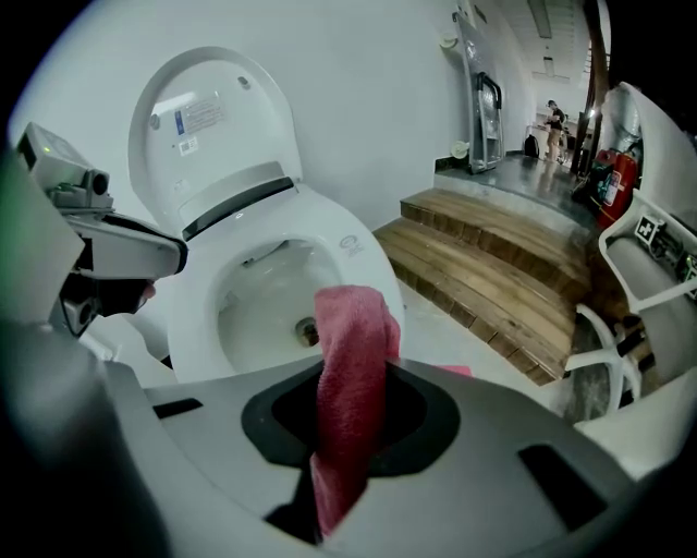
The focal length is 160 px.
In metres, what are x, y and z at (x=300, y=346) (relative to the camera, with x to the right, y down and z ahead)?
(-0.145, 0.201, 0.427)

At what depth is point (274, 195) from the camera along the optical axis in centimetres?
36.3

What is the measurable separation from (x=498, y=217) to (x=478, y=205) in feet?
0.49

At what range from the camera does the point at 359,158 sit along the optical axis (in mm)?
684

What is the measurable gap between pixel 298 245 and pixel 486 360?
709 mm

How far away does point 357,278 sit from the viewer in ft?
0.64

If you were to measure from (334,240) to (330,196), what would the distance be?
55.4cm

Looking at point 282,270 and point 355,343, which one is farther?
point 282,270

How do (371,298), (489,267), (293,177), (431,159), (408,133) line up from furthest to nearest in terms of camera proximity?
(431,159), (408,133), (489,267), (293,177), (371,298)

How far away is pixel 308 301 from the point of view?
0.47m

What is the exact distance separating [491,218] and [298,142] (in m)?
0.94

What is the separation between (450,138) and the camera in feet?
2.88

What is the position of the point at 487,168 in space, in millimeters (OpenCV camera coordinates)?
(978, -765, 858)

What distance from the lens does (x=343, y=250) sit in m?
0.23

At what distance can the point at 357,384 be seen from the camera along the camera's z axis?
0.07m

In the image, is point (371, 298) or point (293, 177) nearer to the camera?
point (371, 298)

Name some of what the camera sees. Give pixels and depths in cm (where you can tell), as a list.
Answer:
- raised white lid [214,116]
- toilet seat [364,266]: 20.1 cm
- cloth [351,380]: 6.8 cm

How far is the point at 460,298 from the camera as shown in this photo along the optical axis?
51.9cm
